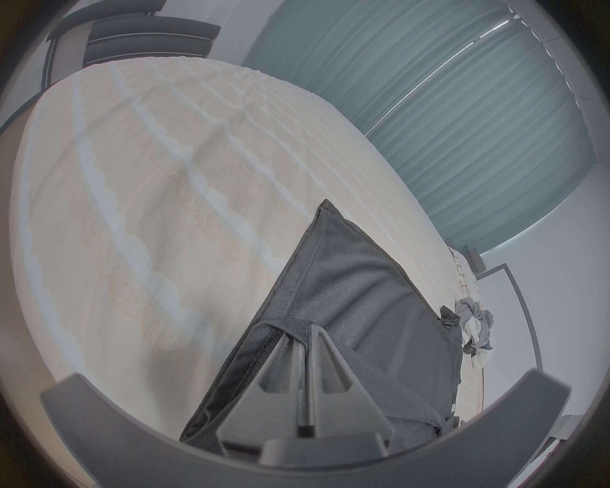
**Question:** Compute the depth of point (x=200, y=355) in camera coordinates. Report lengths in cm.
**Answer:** 7.6 centimetres or so.

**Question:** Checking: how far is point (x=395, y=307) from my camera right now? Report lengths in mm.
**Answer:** It's about 207 millimetres away.

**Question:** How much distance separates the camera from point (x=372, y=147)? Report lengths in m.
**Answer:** Maybe 0.863 metres.

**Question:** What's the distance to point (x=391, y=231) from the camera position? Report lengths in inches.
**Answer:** About 13.6 inches.

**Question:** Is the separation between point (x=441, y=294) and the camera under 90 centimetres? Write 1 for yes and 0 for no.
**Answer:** 1

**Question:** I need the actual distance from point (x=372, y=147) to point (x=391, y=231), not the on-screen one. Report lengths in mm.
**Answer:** It's about 786 millimetres.

